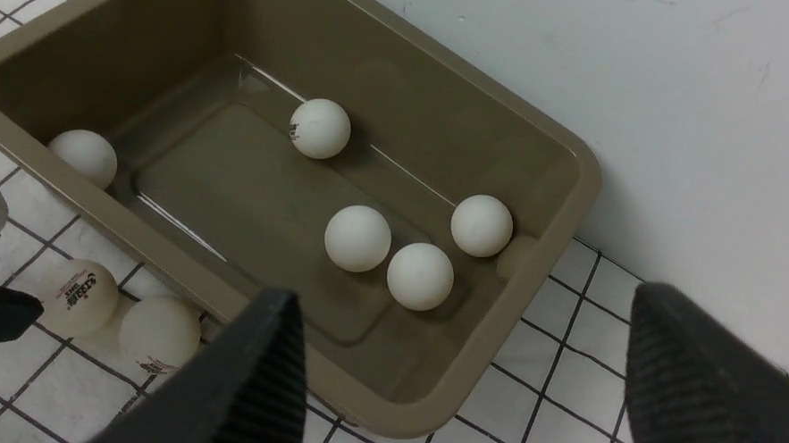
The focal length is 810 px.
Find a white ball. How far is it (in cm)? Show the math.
Position in the image: (418, 265)
Edge pixels: (420, 243), (420, 310)
Apparent span = 310 - 243 = 67 px
Physical span: about 3.9 cm
Distance from the camera = focal length * physical span / apparent span = 810 * 3.9 / 67 = 47.1 cm
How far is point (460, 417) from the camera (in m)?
0.47
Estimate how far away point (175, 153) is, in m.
0.53
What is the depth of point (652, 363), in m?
0.11
